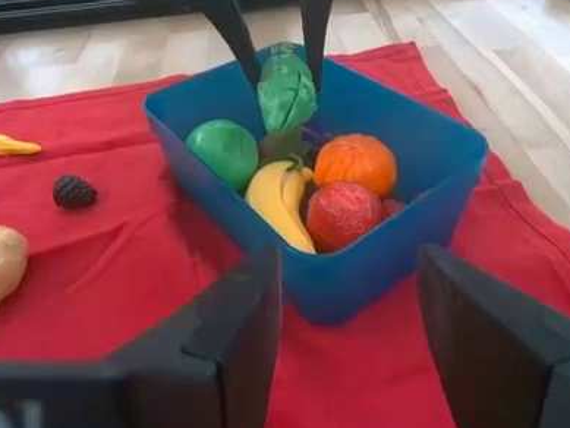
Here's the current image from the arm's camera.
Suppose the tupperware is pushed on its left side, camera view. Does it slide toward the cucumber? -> no
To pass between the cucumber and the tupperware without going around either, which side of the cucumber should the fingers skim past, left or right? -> right
